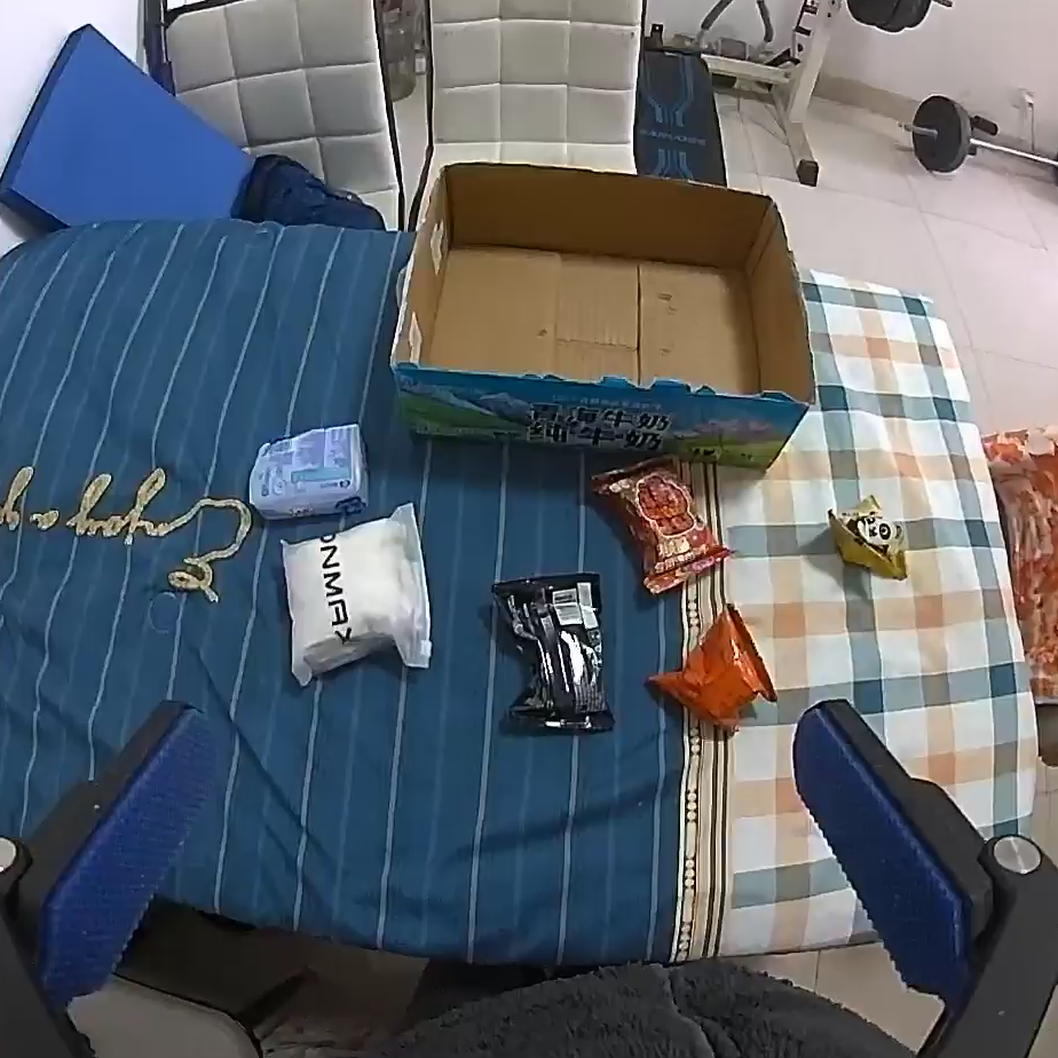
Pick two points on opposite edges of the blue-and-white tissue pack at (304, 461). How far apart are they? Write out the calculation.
Physical size ≈ 7.0 cm
Edge pixels: (301, 433), (310, 515)
Size in the image = sqrt((310 - 301)^2 + (515 - 433)^2) = 82 px
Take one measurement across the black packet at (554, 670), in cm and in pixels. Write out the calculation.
Physical size ≈ 11.9 cm
Edge pixels: (545, 576), (561, 731)
Size in the image = sqrt((561 - 545)^2 + (731 - 576)^2) = 156 px
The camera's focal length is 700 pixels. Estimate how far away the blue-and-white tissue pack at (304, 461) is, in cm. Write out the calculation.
Depth = focal length * physical size / size in the image = 700 * 7.0 / 82 = 59.8 cm
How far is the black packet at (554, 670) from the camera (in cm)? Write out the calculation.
Depth = focal length * physical size / size in the image = 700 * 11.9 / 156 = 53.4 cm
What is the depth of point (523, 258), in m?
0.699
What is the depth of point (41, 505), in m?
0.564
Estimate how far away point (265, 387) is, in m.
0.631
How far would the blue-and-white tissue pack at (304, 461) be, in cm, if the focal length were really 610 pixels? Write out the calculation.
Depth = focal length * physical size / size in the image = 610 * 7.0 / 82 = 52.1 cm
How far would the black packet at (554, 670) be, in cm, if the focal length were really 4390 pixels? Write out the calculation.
Depth = focal length * physical size / size in the image = 4390 * 11.9 / 156 = 334.9 cm
